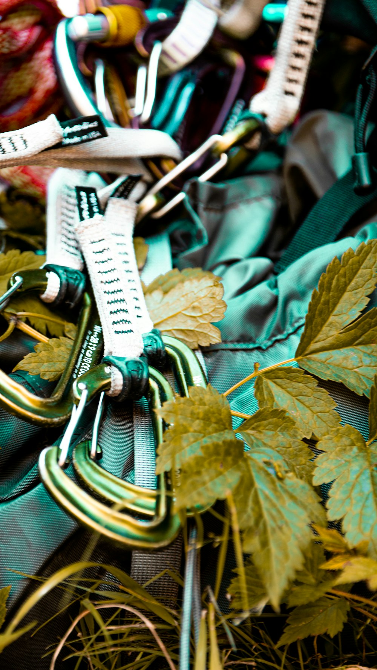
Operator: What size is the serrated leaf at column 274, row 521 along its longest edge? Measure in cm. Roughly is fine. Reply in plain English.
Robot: It comes to about 7 cm.
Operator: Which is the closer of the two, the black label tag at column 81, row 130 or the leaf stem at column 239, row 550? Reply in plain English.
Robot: The closer one is the leaf stem.
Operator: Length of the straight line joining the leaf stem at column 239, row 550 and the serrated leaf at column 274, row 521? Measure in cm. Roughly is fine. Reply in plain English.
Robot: Somewhere around 2 cm.
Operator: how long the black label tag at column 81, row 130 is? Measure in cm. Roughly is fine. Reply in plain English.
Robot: I'd put the black label tag at column 81, row 130 at 3 cm.
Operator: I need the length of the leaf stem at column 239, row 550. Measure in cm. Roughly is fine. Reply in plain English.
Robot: Roughly 6 cm at its longest.
